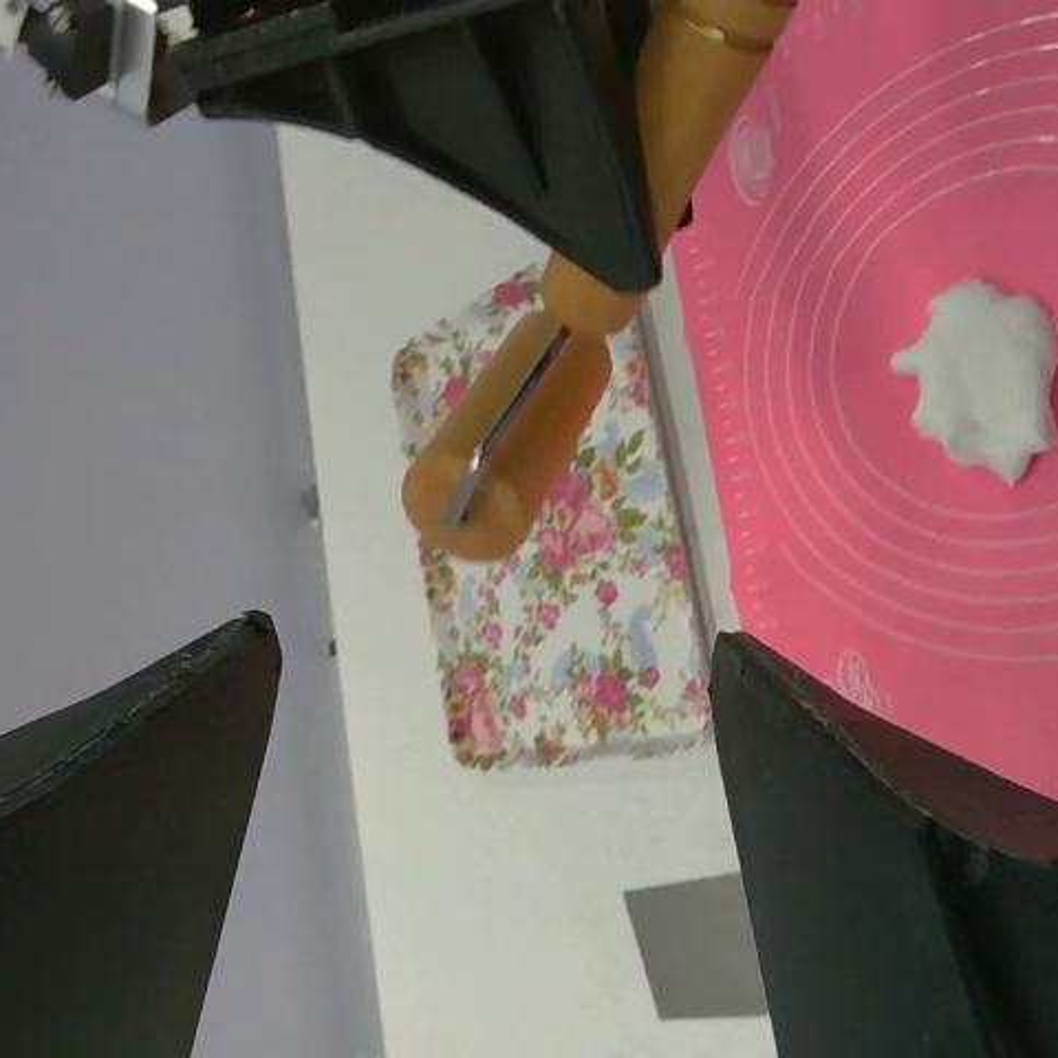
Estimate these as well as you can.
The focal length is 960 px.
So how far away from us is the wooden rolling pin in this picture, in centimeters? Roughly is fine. around 26 centimetres
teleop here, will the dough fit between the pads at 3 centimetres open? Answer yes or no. no
